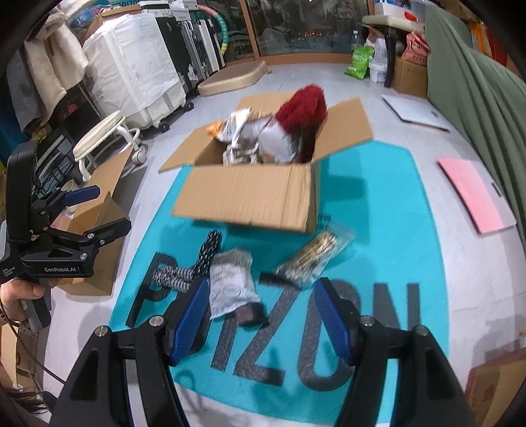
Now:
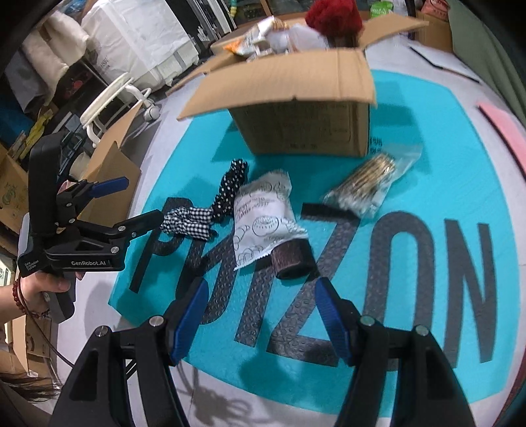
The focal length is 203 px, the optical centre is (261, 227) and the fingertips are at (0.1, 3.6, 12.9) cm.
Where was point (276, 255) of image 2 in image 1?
[239, 311]
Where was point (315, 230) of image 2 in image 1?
[267, 293]
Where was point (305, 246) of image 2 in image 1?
[258, 307]
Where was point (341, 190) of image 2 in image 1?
[288, 265]
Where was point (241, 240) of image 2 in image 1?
[215, 299]
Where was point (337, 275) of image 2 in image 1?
[282, 325]
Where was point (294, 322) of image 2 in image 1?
[251, 356]
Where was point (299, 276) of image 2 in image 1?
[255, 325]
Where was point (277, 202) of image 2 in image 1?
[240, 274]
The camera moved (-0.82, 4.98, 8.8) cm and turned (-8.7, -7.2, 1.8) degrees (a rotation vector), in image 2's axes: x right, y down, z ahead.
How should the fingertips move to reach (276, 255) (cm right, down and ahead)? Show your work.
Same point in image 1: (239, 311)
Lens distortion: too large to triangulate
Depth by eye ≈ 18.3 cm
Right of the camera = (x − centre x) × depth / focal length = (276 − 261) × 18.3 / 203 = 1.4 cm
Down from the camera = (y − centre y) × depth / focal length = (255 − 227) × 18.3 / 203 = 2.5 cm
Offset = (right, down, depth) − fingertips = (1.4, 2.5, 18.3) − (0.1, 3.6, 12.9) = (1.3, -1.1, 5.4) cm
If I closed now, would that point be between the fingertips? no
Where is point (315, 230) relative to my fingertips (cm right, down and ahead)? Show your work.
Same point in image 1: (267, 293)
Lens distortion: too large to triangulate
Depth by eye ≈ 21.5 cm
Right of the camera ≈ 5.9 cm
Down from the camera ≈ 0.4 cm
Offset = (right, down, depth) − fingertips = (5.9, 0.4, 21.5) − (0.1, 3.6, 12.9) = (5.8, -3.2, 8.6) cm
If I closed now, would that point be between the fingertips? no
